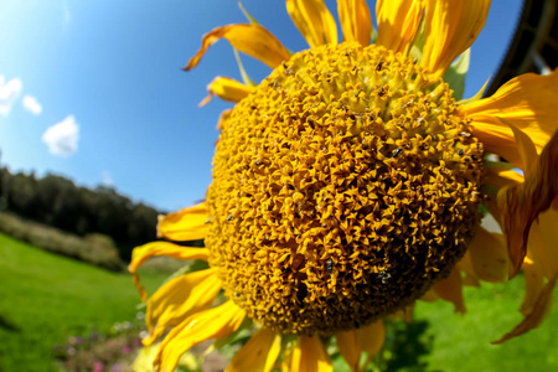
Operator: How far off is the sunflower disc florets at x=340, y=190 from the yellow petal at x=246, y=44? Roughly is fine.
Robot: That's roughly 13 cm.
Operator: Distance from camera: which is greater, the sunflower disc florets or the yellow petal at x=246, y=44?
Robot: the yellow petal
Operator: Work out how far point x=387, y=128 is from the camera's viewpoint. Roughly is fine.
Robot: Estimated at 27 cm.
